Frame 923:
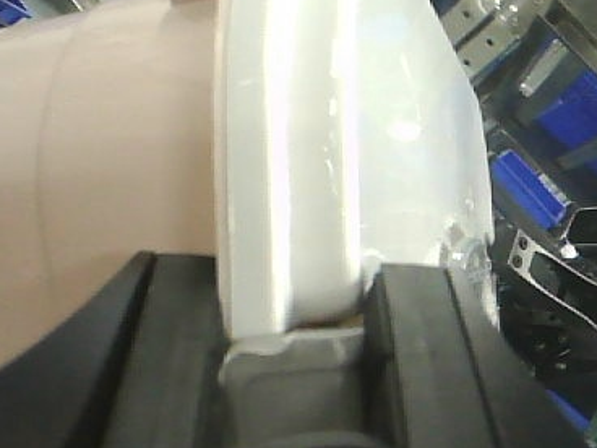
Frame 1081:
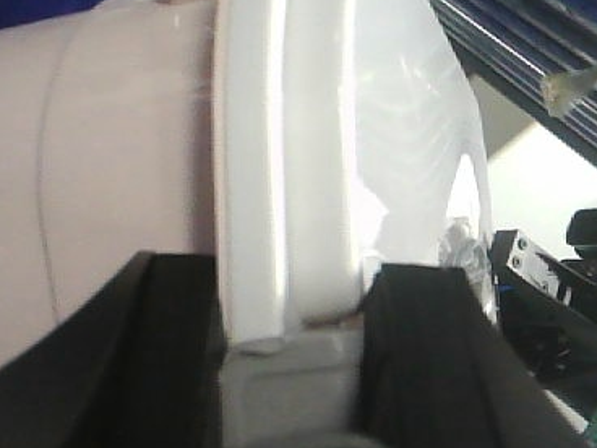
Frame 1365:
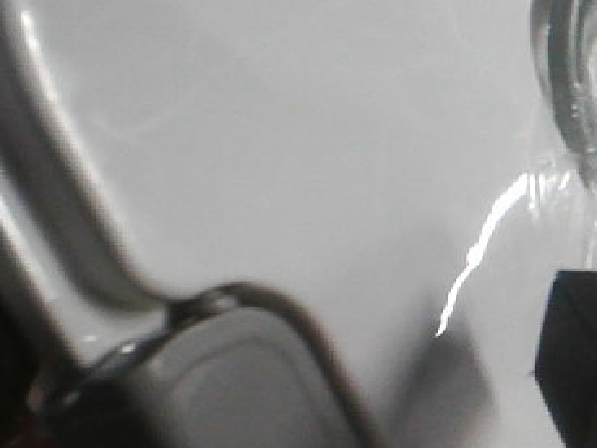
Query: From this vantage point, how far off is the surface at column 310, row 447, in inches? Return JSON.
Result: {"value_in": 3.6}
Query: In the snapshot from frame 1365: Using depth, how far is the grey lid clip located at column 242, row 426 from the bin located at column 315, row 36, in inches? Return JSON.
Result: {"value_in": 2.2}
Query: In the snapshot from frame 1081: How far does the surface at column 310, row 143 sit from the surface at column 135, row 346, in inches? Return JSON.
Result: {"value_in": 1.3}
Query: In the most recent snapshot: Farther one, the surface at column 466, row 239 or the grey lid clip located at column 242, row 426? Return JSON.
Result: {"value": "surface at column 466, row 239"}
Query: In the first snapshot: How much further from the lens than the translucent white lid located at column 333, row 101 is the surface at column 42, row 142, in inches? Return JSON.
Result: {"value_in": 1.5}
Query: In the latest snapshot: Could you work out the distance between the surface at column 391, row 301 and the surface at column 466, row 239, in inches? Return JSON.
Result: {"value_in": 0.9}
